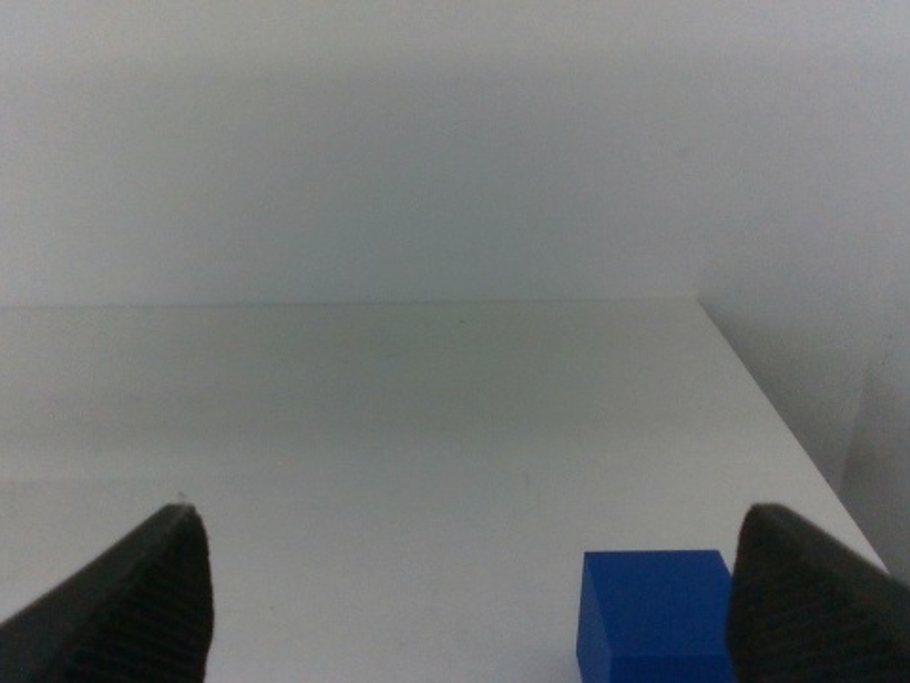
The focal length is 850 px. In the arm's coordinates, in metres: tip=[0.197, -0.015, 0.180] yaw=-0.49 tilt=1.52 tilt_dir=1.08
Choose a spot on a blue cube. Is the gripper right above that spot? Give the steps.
Blue cube: at (655, 611)
Going straight down, the gripper lands: below the picture
Error right in the picture: about 0.067 m
Error up in the picture: about 0.129 m
Picture right, in the arm's axes = (cos(yaw), sin(yaw)) = (cos(-0.49), sin(-0.49)) = (0.882, -0.471)
Picture up, in the arm's axes = (-sin(yaw), cos(yaw)) = (0.471, 0.882)
Move = error right * picture right + error up * picture up = 0.067 * (0.882, -0.471) + 0.129 * (0.471, 0.882) = (0.120, 0.082) m
Goal = tip + move = (0.197, -0.015) + (0.120, 0.082) = (0.317, 0.067) m
Length of the move = sqrt(0.120^2 + 0.082^2) = 0.145 m
Lined up (within 0.02 m)? 0.145 >= 0.02, so no
